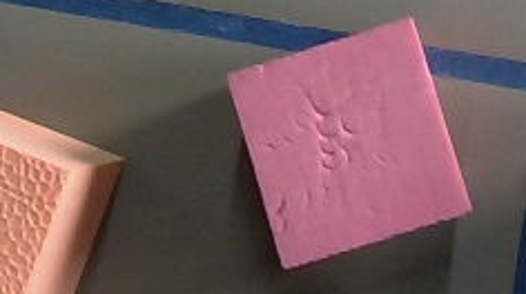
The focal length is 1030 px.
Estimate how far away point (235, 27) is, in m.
0.373
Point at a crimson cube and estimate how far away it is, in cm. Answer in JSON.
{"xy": [346, 172], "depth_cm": 31.0}
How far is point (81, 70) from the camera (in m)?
0.377
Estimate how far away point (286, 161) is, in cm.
31.1
